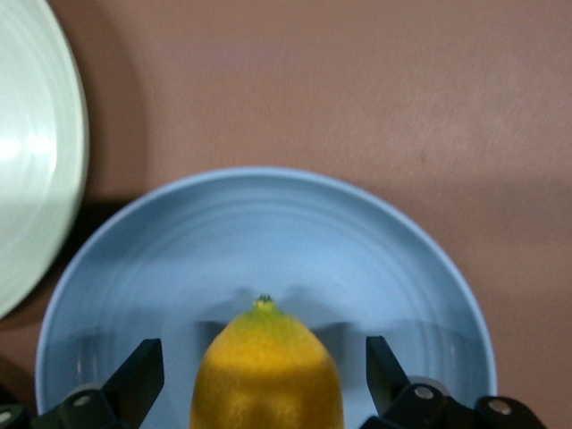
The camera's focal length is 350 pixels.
Note to self: check how much farther pixel (x=528, y=191) is from the camera than the lemon seen at (x=266, y=366). Report lengths in mm. Not visible? Then just say 'skip'. Answer: 39
Please compute the straight-line distance between pixel (x=33, y=94) and pixel (x=434, y=397). Report lengths in mm. Answer: 195
At which pixel can you see a blue plate, and how far away, in mm? Not visible? Then just say 'skip'. Answer: (x=268, y=231), 157 mm
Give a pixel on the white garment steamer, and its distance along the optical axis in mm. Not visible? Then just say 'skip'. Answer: skip
